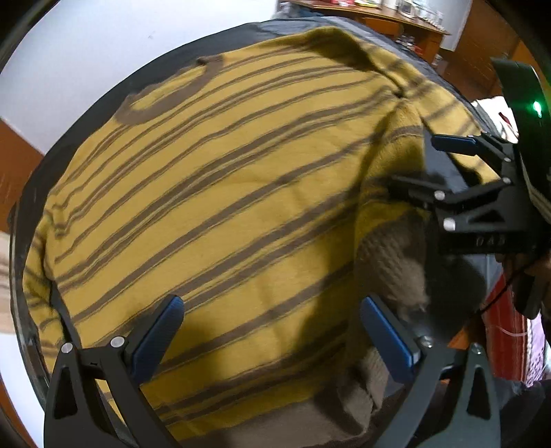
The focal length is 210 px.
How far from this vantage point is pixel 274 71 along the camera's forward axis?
243 millimetres

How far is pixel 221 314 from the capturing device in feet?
0.56

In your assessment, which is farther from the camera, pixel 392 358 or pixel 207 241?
pixel 207 241

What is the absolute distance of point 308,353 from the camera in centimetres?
15.8

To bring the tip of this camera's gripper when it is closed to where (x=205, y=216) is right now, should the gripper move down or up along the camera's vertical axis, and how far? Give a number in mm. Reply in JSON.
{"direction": "up", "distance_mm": 51}

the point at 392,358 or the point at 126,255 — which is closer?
the point at 392,358

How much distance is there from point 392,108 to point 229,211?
0.797 ft

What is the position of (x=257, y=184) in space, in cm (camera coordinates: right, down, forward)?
(-1.3, -4.7, 19.8)

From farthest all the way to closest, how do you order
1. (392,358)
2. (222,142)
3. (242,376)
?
1. (222,142)
2. (242,376)
3. (392,358)

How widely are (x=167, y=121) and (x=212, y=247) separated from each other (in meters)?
0.19

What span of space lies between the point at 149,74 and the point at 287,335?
18.81 inches

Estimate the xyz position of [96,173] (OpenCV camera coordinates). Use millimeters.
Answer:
(-263, -91, 226)

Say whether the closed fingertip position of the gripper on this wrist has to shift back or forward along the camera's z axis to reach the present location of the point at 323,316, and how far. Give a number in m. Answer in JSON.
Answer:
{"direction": "forward", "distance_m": 0.034}

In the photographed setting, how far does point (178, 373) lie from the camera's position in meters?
0.15

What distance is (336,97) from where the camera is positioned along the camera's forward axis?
0.23m

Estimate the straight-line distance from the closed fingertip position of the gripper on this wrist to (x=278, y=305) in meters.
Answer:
0.05

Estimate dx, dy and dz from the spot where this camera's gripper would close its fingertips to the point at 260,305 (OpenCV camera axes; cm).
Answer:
(-0.9, 2.6, 3.9)

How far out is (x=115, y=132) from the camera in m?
0.24

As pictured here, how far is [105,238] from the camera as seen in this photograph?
19.7 centimetres

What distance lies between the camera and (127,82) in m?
0.28

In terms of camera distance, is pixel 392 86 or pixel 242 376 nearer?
pixel 242 376

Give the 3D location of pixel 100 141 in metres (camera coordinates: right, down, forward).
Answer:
(-0.283, -0.152, 0.239)

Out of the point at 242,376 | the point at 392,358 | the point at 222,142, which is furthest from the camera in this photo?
the point at 222,142

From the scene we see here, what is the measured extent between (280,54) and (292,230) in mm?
295

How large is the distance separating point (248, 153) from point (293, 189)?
63 mm

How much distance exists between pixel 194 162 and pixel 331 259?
172 millimetres

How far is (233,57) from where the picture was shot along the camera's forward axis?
0.824 feet
